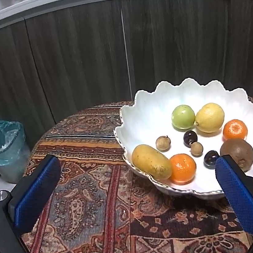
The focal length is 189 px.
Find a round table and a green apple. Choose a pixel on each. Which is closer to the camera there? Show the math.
Round table: pixel (93, 215), depth ≈ 22.9 cm
Green apple: pixel (183, 116), depth ≈ 35.2 cm
Comparison: 22.9 < 35.2
Closer to the camera: round table
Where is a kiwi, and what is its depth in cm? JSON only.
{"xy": [237, 153], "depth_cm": 24.1}
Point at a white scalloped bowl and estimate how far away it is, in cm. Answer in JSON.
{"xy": [204, 90], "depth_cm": 40.7}
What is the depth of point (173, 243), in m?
0.19
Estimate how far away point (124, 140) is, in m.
0.29
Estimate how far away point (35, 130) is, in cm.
90.5
